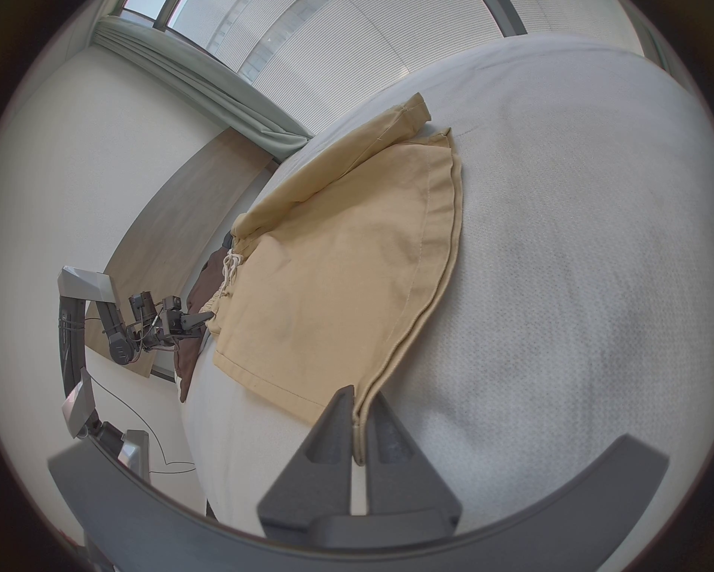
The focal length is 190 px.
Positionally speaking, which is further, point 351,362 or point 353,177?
point 353,177

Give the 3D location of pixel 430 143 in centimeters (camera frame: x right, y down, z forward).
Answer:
(6.4, -12.5, 14.0)

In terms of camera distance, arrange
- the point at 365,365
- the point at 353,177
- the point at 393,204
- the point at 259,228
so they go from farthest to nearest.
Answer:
the point at 259,228
the point at 353,177
the point at 393,204
the point at 365,365

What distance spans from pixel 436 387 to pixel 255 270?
0.712 ft

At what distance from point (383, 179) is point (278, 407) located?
20.2 centimetres

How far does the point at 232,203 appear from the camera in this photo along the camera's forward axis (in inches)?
37.83

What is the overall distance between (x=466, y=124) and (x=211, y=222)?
3.798 feet

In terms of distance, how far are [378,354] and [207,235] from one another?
3.697 feet

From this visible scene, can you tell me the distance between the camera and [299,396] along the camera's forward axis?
4.39 inches

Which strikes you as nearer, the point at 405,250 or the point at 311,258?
the point at 405,250

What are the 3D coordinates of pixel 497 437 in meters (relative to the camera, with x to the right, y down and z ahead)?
(0.050, 0.053, 0.048)

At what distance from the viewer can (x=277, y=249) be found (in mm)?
229

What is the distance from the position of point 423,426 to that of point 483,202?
11.9cm

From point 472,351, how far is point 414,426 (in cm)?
4.0

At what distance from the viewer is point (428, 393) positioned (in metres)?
0.072

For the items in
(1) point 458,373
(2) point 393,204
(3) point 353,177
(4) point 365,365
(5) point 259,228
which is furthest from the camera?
(5) point 259,228

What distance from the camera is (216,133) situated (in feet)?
2.938

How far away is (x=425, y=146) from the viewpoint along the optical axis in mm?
130

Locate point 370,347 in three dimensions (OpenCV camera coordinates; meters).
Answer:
(0.007, 0.033, 0.100)

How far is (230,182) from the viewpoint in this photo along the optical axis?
0.954m

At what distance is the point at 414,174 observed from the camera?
0.133 metres

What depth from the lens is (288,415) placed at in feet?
0.373

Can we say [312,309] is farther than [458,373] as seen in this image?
Yes
